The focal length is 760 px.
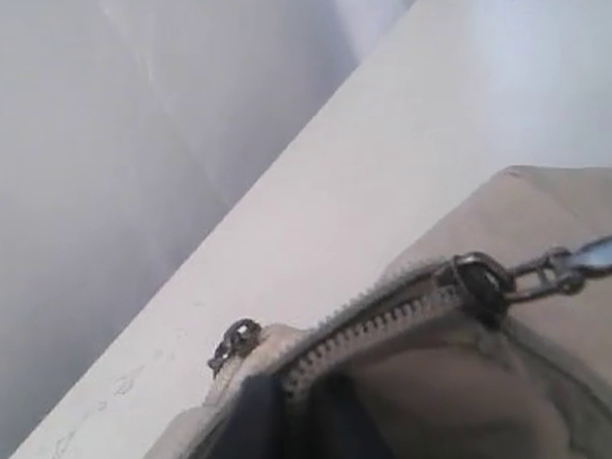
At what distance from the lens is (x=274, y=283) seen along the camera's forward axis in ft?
1.586

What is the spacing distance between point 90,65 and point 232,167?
14.7 cm

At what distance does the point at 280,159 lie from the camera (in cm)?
59.8

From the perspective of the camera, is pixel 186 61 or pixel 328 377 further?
pixel 186 61

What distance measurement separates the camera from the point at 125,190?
1.649 feet

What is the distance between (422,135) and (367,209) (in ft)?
0.274

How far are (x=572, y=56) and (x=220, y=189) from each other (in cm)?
27.8

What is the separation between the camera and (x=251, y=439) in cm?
9.4

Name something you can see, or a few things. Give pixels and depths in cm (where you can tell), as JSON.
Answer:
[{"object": "pale backdrop", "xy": [25, 125], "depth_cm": 43.7}, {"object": "zipper slider", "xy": [479, 289]}]

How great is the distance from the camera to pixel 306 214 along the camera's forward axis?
53.0 centimetres

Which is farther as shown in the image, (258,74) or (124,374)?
(258,74)

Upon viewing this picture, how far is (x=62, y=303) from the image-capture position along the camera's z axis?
48.3 cm

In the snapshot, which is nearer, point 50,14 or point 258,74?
point 50,14

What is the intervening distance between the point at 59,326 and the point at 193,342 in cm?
9.2

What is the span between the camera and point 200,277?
51.6 cm

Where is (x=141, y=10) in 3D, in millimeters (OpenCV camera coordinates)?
(-104, -139, 480)

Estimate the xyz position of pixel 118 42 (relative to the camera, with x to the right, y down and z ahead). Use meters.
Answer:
(-0.117, -0.117, 0.472)

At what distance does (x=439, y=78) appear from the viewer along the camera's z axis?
60.9 cm
